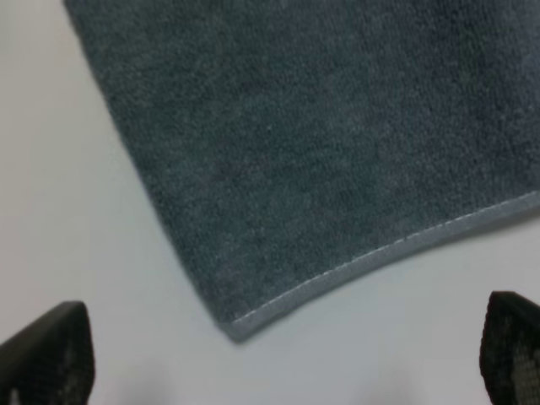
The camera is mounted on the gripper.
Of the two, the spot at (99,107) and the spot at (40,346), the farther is the spot at (99,107).
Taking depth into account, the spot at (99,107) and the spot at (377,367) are 15.4 centimeters apart.
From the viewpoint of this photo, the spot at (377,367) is 21.9 centimeters away.
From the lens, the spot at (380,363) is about 21.9 centimeters away.
